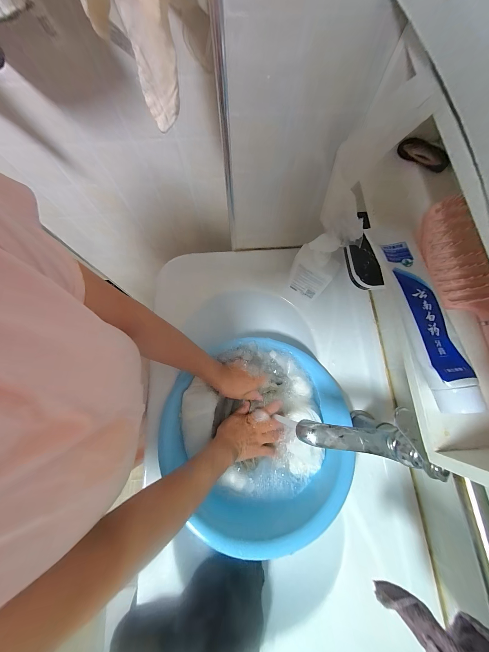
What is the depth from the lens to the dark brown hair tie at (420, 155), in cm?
28.5
